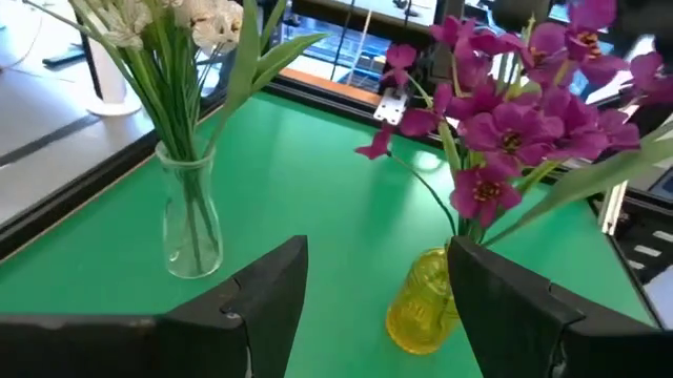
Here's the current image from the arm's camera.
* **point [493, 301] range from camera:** 74mm
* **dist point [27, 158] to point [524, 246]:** 2160mm
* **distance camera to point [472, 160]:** 170mm
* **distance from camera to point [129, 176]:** 442mm
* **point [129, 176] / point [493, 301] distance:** 482mm
